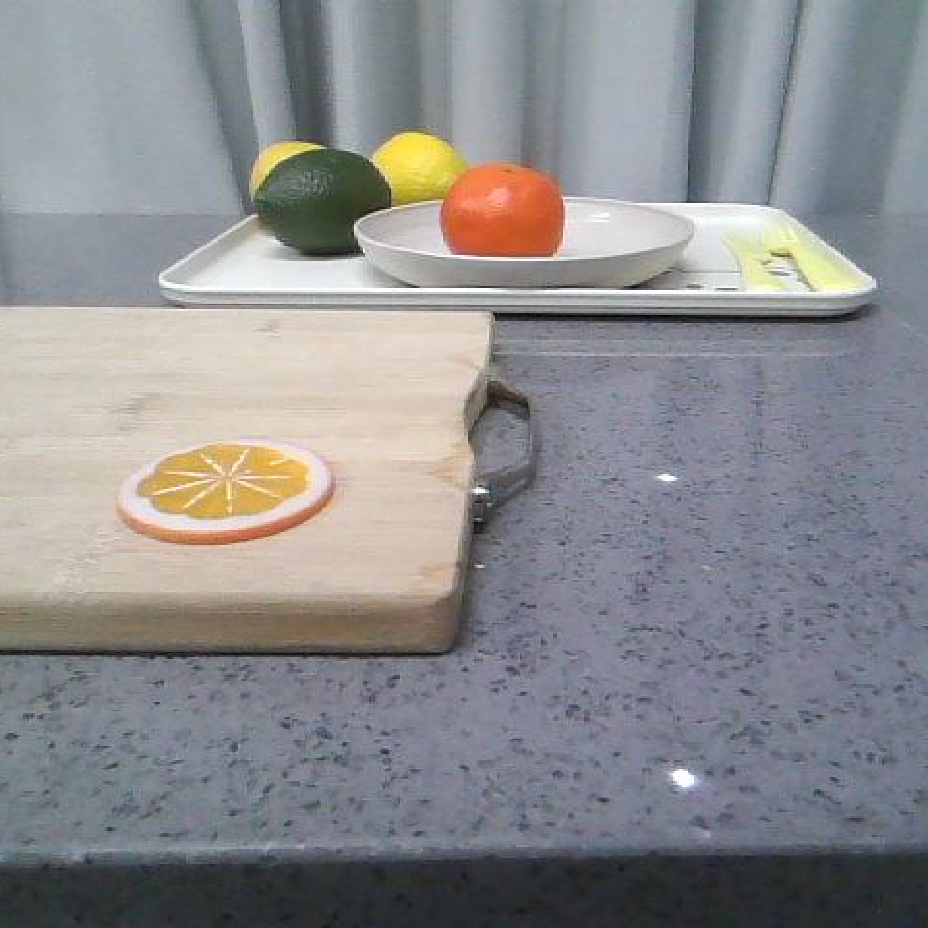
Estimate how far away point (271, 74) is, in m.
0.723
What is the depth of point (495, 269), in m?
0.469
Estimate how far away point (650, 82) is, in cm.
72.0
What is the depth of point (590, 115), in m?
0.755
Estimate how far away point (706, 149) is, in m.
0.774
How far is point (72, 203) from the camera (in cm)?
76.4
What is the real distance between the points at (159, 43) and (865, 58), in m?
0.537
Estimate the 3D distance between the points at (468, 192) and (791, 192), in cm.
34.7
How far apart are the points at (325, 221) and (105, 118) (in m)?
0.274
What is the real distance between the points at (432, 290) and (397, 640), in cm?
28.8
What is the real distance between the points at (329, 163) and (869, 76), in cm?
44.9
